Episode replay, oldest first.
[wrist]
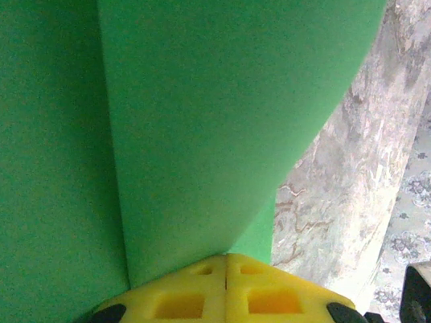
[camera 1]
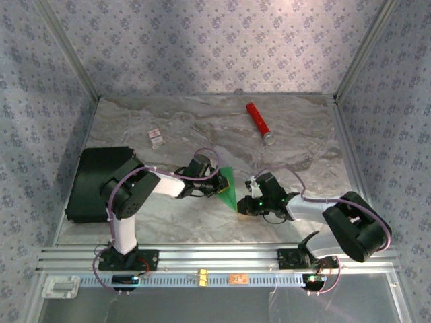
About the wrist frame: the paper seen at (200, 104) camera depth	5.5 cm.
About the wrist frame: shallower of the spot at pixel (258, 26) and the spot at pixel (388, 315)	The spot at pixel (258, 26).
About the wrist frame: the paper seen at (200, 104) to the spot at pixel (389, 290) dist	70.7 cm.
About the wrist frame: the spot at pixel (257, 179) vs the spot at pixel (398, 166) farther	The spot at pixel (398, 166).
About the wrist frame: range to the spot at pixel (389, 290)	61.4 cm.
